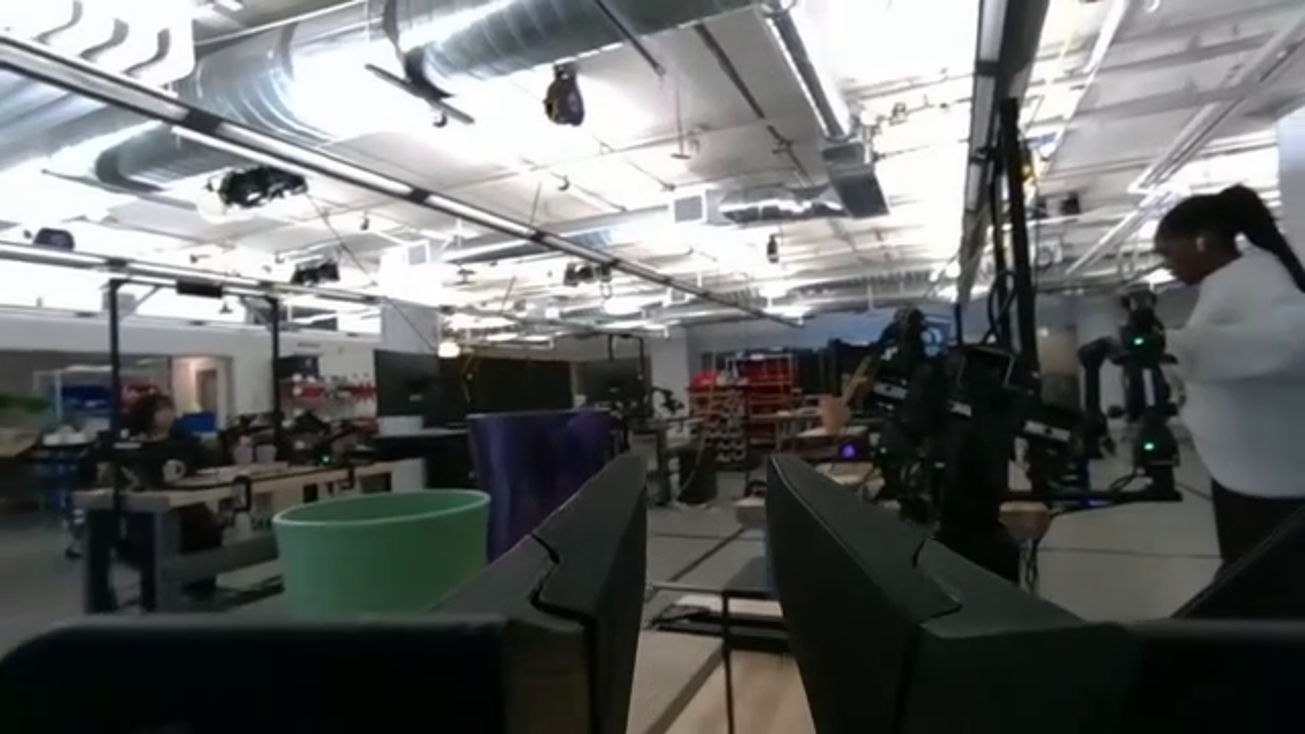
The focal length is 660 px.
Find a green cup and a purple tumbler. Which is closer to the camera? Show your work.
Green cup: at (382, 551), depth ~ 24.3 cm
Purple tumbler: at (541, 449), depth ~ 39.0 cm
Comparison: 24.3 < 39.0
Answer: green cup
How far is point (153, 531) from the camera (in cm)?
293.3
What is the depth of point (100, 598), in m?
3.000
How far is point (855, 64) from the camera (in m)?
3.560
